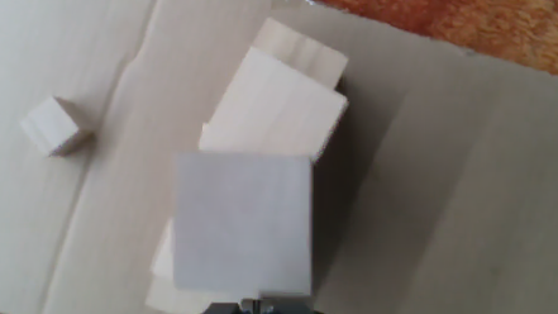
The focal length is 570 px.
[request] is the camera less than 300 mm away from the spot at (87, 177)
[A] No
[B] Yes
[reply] [A] No
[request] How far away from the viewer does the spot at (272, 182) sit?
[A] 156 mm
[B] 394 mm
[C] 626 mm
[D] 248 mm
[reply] [D] 248 mm
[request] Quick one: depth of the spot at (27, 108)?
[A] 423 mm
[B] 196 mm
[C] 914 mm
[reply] [A] 423 mm
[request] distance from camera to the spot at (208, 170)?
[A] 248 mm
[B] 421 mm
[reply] [A] 248 mm
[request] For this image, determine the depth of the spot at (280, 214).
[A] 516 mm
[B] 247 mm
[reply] [B] 247 mm
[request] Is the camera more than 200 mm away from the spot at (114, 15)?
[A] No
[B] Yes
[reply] [B] Yes
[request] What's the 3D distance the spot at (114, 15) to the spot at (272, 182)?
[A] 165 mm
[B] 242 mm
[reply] [B] 242 mm
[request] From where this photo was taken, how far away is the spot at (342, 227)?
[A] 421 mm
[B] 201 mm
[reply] [A] 421 mm
